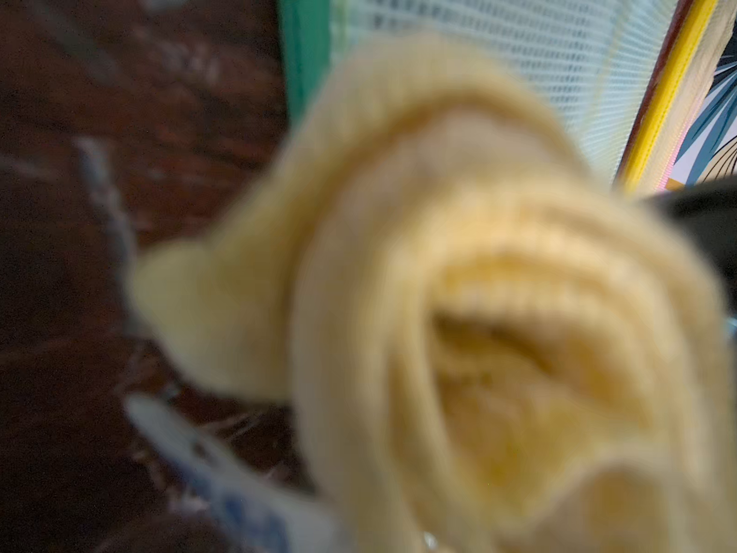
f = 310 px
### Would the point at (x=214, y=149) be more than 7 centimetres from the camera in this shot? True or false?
False.

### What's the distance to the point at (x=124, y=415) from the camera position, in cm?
4.4 centimetres.

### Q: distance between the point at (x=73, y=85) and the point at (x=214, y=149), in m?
0.014 metres.

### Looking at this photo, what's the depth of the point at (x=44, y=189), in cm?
3.2 centimetres.

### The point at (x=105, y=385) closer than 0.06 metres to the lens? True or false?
True.

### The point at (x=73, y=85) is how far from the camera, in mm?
31 millimetres.

